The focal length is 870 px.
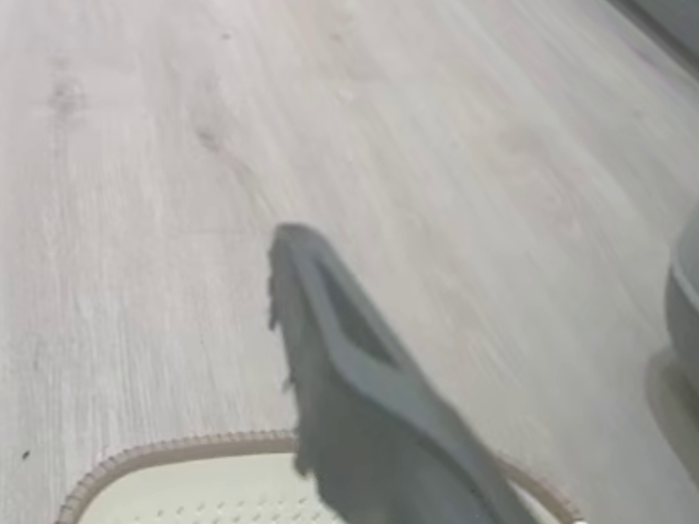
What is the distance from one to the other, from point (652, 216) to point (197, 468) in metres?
0.744

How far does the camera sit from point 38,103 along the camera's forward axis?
3.055ft

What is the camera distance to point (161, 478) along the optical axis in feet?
1.628

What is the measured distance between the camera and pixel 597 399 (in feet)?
2.789

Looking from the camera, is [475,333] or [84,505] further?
[475,333]

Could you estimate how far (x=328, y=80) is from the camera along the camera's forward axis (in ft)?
3.733

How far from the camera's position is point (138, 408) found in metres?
0.687

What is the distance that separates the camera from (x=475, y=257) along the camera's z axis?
3.121 ft

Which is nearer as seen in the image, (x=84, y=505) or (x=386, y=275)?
(x=84, y=505)

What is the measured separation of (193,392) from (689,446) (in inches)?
16.72

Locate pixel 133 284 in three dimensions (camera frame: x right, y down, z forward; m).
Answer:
(-0.197, 0.022, 0.779)

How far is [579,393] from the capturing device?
850mm

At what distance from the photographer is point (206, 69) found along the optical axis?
3.546ft

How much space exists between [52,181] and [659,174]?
2.432 ft

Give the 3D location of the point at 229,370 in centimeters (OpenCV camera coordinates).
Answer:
(-10.3, 9.2, 74.3)

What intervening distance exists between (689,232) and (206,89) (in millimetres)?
544

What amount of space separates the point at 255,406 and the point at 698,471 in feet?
1.218

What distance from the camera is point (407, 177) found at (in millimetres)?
1025

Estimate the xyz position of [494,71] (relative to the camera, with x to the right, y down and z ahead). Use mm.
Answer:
(197, -270, 1272)

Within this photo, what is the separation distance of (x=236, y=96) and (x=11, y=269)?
413 mm
